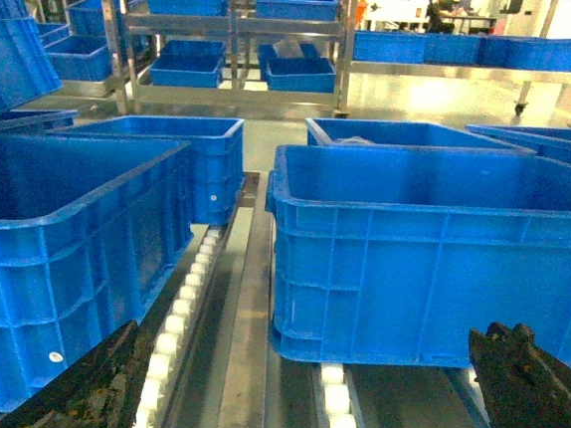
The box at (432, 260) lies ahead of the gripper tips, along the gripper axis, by 210 mm.
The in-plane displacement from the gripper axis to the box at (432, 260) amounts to 120 mm to the right and 112 mm down.
